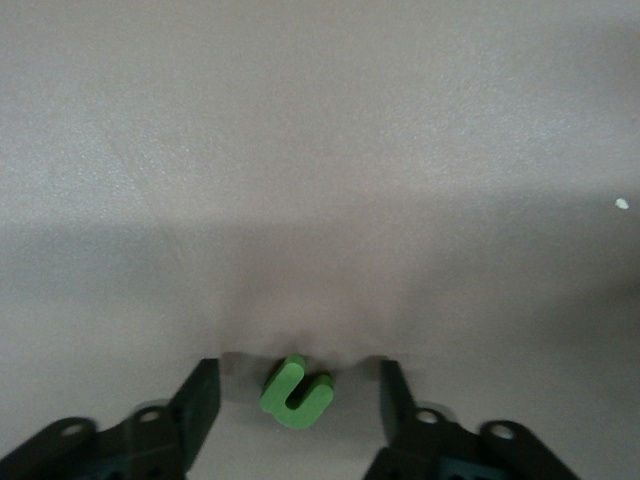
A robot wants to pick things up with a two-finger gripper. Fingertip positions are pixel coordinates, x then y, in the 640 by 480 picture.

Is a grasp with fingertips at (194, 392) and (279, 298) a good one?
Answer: No

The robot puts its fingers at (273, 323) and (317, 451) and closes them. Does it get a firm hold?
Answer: Yes

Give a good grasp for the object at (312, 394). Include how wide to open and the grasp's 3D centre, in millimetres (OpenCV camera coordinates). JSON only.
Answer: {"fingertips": [[250, 356], [341, 422]], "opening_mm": 46, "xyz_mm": [-11, 59, 156]}

